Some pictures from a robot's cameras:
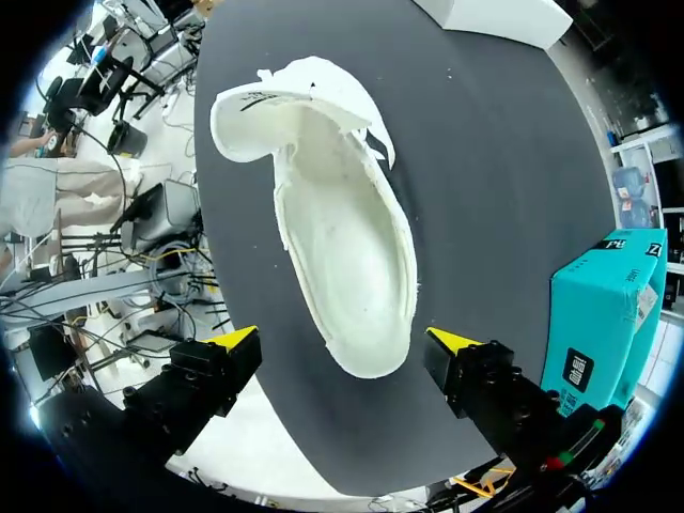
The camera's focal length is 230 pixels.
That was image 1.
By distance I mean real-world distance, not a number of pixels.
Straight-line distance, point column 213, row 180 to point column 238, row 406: 148.4 cm.
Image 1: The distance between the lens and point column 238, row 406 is 109.7 cm.
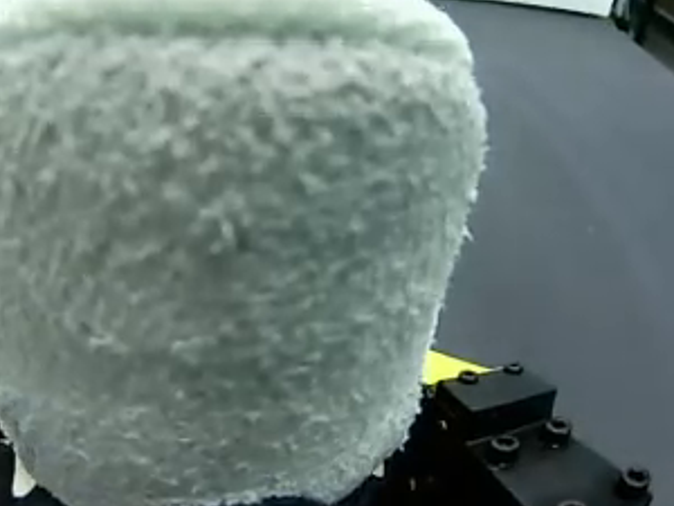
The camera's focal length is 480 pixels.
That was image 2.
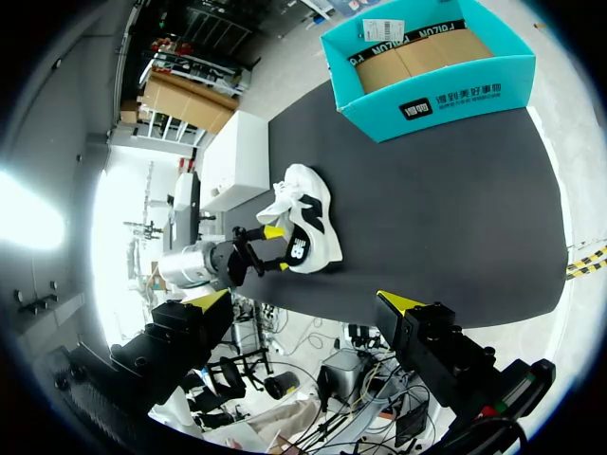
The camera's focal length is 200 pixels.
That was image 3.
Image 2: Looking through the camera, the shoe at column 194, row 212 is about 4.4 cm away.
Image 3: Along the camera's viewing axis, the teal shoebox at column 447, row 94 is 21.6 cm out.
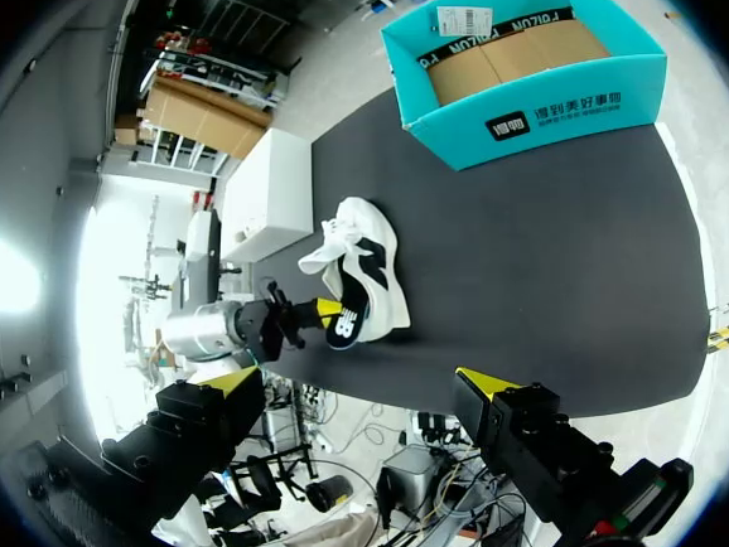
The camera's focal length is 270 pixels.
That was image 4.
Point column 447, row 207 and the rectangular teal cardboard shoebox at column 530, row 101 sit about 23.5 cm from each other.
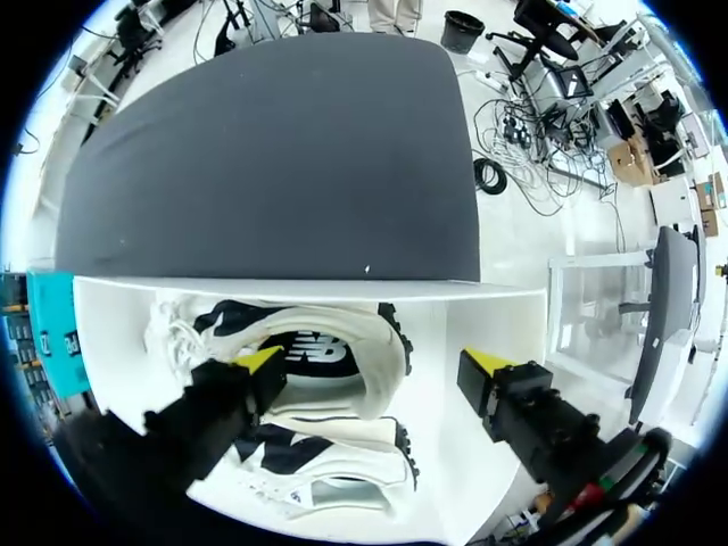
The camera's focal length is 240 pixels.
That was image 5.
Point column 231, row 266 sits 23.2 cm from the camera.
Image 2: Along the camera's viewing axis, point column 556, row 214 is 20.1 cm out.
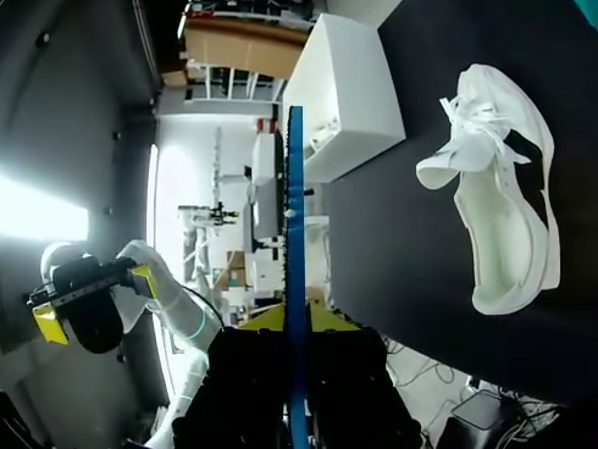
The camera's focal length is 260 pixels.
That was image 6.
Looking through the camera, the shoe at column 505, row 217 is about 21.5 cm away.
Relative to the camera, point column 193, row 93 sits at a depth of 456.3 cm.
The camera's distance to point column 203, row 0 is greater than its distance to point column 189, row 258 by 63.5 cm.
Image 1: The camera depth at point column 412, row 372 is 22.8 cm.
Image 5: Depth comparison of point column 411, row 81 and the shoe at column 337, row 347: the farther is point column 411, row 81.
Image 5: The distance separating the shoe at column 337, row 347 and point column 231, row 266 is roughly 14.7 cm.
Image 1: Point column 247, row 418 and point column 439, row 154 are 167.2 cm apart.
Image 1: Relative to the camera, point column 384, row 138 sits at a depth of 21.4 cm.
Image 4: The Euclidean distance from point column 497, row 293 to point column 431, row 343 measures 14.2 cm.
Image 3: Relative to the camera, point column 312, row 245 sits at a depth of 43.2 cm.
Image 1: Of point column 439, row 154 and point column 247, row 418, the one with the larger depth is point column 247, row 418.
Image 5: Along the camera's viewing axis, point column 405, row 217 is 23.8 cm out.
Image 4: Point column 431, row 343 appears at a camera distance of 43.5 cm.
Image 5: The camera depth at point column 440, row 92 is 24.4 cm.
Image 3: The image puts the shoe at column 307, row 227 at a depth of 43.1 cm.
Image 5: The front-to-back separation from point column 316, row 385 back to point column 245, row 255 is 5.4 cm.
